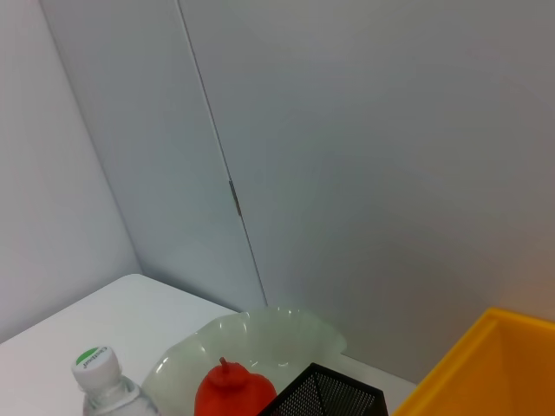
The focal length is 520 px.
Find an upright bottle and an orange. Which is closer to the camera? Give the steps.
Upright bottle: pixel (97, 368), depth ≈ 39.0 cm
Orange: pixel (228, 393), depth ≈ 51.5 cm
Compare the depths: 39.0 < 51.5
Closer to the camera: upright bottle
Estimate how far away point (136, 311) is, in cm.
83.6
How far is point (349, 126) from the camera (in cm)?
46.1
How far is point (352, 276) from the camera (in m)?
0.541
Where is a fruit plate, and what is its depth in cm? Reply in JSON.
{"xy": [295, 327], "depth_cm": 61.0}
